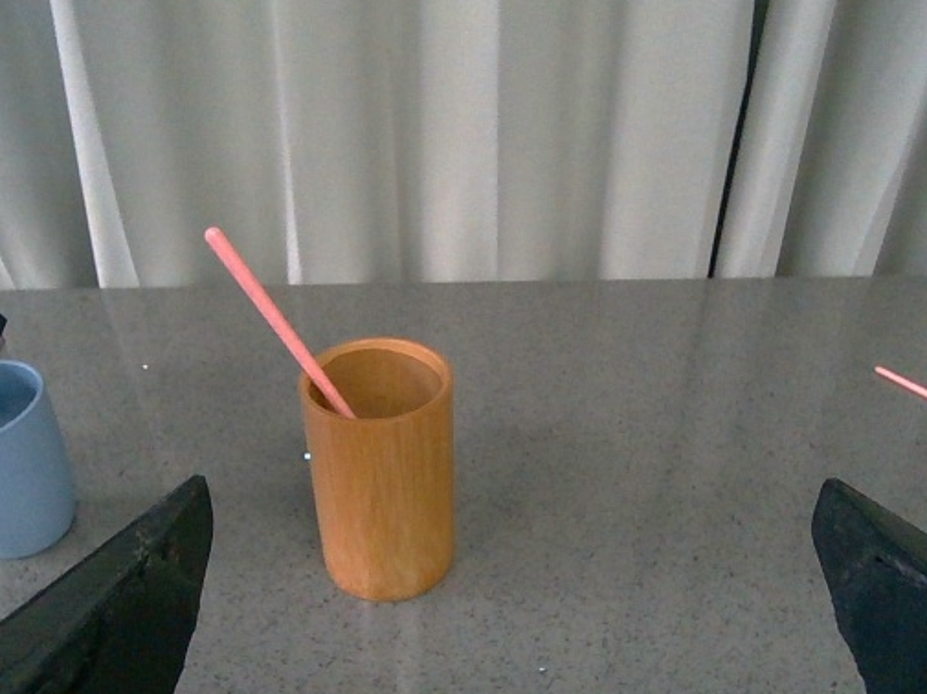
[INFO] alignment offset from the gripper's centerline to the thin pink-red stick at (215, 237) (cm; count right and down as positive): -11.0, 5.7
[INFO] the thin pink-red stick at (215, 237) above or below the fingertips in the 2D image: above
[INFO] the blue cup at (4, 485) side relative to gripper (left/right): left
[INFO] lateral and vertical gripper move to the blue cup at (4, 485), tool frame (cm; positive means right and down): -25.1, 20.5
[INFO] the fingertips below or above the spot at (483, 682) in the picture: above
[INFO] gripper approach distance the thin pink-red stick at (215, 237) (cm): 23.0
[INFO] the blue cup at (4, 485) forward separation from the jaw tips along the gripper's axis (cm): 23.0
